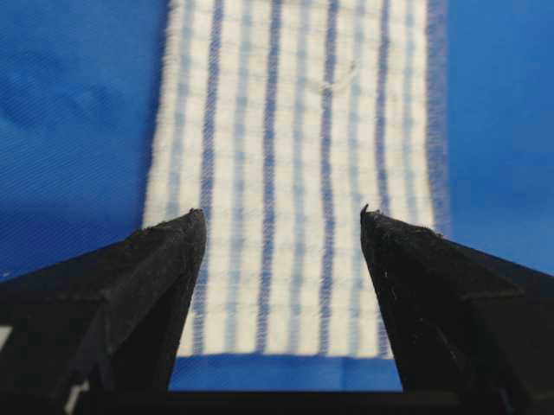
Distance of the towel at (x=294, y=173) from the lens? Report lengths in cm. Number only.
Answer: 25.3
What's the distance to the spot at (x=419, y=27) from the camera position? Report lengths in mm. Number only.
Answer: 284
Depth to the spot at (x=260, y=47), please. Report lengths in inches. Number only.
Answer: 10.2
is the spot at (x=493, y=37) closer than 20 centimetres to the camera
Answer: nope
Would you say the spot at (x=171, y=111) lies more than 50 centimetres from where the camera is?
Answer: nope
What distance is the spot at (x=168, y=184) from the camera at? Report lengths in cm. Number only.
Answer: 23.6
